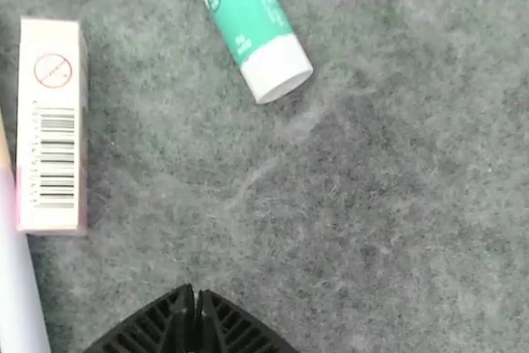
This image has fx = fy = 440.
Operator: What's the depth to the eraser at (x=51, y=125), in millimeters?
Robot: 138
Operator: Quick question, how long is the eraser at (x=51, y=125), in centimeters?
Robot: 6.8
